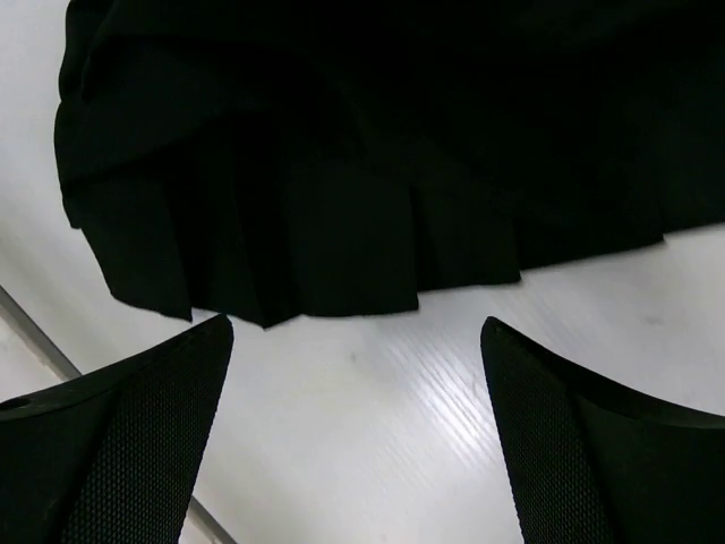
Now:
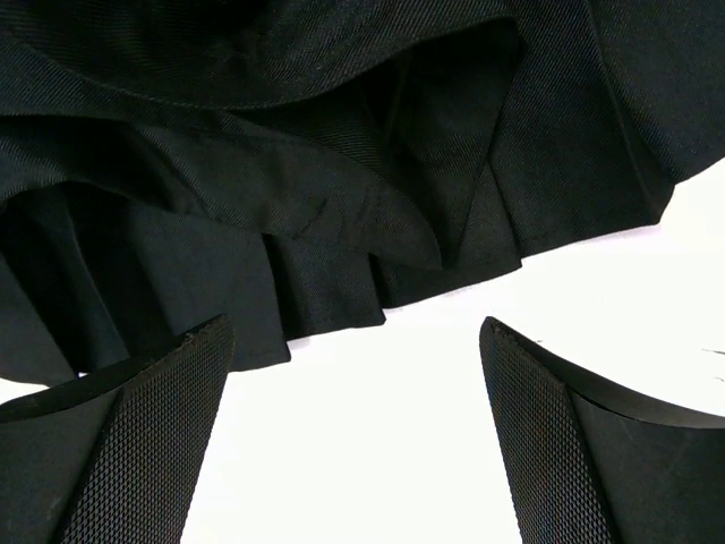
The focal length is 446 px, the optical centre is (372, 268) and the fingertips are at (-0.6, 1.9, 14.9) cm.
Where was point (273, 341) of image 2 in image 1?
[404, 291]
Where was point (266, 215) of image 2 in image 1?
[421, 172]
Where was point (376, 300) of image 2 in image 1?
[515, 261]
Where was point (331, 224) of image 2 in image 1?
[487, 187]
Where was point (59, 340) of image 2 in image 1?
[186, 271]
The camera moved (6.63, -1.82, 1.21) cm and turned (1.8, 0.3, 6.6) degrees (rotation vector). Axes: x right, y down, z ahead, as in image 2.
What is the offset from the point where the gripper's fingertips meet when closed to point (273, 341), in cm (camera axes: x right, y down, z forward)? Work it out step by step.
Same point in image 1: (404, 291)
Lens distortion: small
Corrected for the turn = (404, 291) rotated by (-1.8, -0.3, -6.6) degrees = (405, 301)
Shift in x = 405 - 273 = 132 px
Pixels from centre = 405 - 372 = 33 px
Depth = (focal length * move right - pixels from centre * move ahead) / shift = (446 * 6.63 - 33 * 1.21) / 132 = (2956.98 - 39.93) / 132 = 2917.05 / 132 = 22.1 cm
Right of the camera = (x - centre x) * depth / focal length = (273 - 372) * 22.1 / 446 = -4.9 cm
Down from the camera = (y - centre y) * depth / focal length = (341 - 268) * 22.1 / 446 = 3.6 cm
Offset = (right, down, depth) - fingertips = (-4.9, 3.6, 22.1) - (-0.6, 1.9, 14.9) = (-4.3, 1.7, 7.2) cm
Between the fingers? no
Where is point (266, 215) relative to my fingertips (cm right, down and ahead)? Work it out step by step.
Same point in image 1: (421, 172)
Lens distortion: small
Corrected for the turn = (421, 172) rotated by (-1.8, -0.3, -6.6) degrees = (408, 182)
Shift in x = 408 - 266 = 142 px
Pixels from centre = 408 - 372 = 36 px
Depth = (focal length * move right - pixels from centre * move ahead) / shift = (446 * 6.63 - 36 * 1.21) / 142 = (2956.98 - 43.56) / 142 = 2913.42 / 142 = 20.5 cm
Right of the camera = (x - centre x) * depth / focal length = (266 - 372) * 20.5 / 446 = -4.9 cm
Down from the camera = (y - centre y) * depth / focal length = (215 - 268) * 20.5 / 446 = -2.4 cm
Offset = (right, down, depth) - fingertips = (-4.9, -2.4, 20.5) - (-0.6, 1.9, 14.9) = (-4.3, -4.3, 5.6) cm
Between the fingers? no
